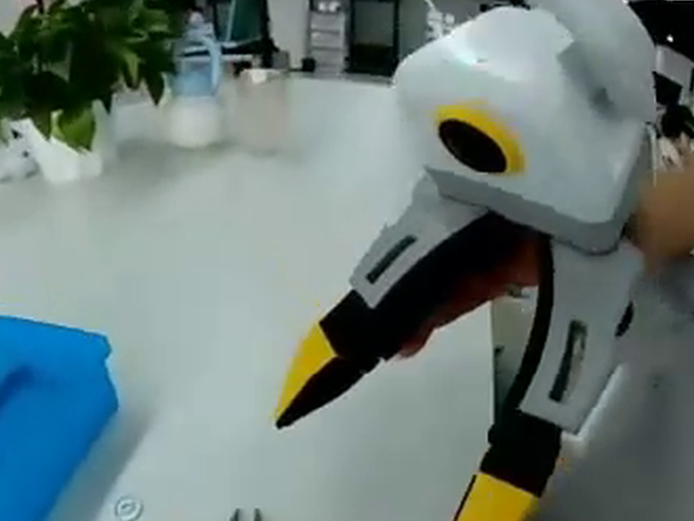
1. Could you figure out which of the surface at 38,91 and the surface at 419,192 is farther away? Answer in a sentence.
When the surface at 38,91 and the surface at 419,192 are compared by camera distance, the farther is the surface at 38,91.
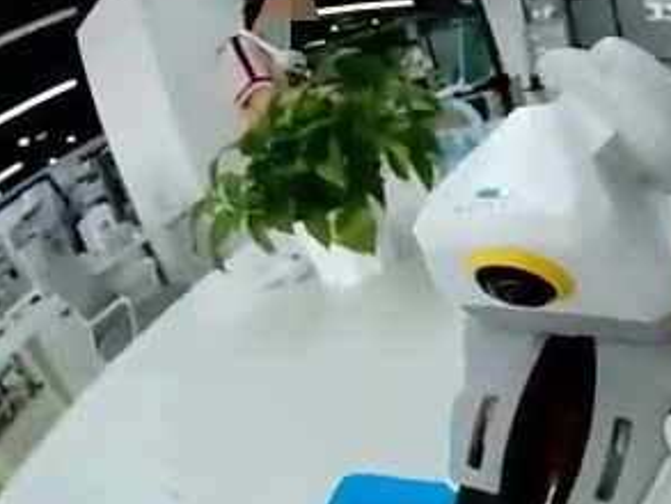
2. Could you figure out which of the surface at 509,266 and the surface at 152,12 is farther away? Answer in a sentence.
When the surface at 509,266 and the surface at 152,12 are compared by camera distance, the farther is the surface at 152,12.
